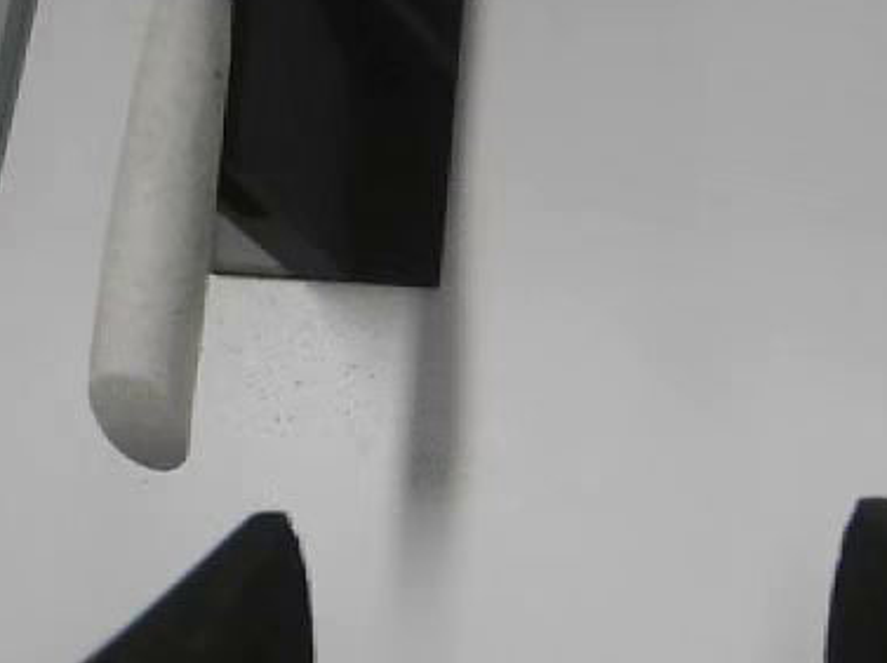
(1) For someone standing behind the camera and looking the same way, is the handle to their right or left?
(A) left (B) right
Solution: (A) left
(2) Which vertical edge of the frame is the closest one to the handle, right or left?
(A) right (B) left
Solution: (B) left
